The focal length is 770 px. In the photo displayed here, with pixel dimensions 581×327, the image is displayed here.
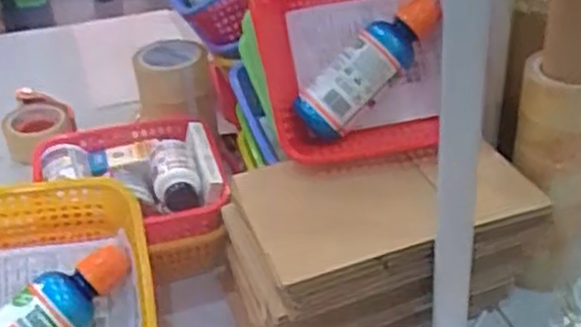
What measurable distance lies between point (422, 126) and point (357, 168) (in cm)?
9.7

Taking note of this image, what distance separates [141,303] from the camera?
2.548 feet

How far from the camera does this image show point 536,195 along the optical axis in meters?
0.78

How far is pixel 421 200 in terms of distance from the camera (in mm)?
755

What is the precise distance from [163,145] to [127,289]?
0.26m

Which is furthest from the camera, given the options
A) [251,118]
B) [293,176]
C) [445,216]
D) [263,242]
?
[251,118]

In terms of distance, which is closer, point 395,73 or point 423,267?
point 423,267

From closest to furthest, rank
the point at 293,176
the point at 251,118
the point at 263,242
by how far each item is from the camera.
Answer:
the point at 263,242, the point at 293,176, the point at 251,118

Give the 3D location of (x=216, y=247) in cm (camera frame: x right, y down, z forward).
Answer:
(-8.9, 10.2, 94.2)

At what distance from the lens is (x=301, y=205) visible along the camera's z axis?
816mm

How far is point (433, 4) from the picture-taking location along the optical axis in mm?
851

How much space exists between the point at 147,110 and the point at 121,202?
0.37 metres

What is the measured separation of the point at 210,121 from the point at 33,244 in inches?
16.05

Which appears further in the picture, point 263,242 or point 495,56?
point 495,56

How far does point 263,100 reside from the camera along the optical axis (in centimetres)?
105.3

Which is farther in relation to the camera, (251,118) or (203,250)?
(251,118)

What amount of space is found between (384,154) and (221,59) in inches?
14.42

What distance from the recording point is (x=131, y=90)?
1.39 metres

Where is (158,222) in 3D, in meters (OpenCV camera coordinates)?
(-0.153, 0.069, 0.917)

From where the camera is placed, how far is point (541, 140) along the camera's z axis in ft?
2.77

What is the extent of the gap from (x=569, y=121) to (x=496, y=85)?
0.14 m

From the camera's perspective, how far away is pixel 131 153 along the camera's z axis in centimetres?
102.3

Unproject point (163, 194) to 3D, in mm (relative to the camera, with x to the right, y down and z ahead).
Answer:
(-151, 37, 939)
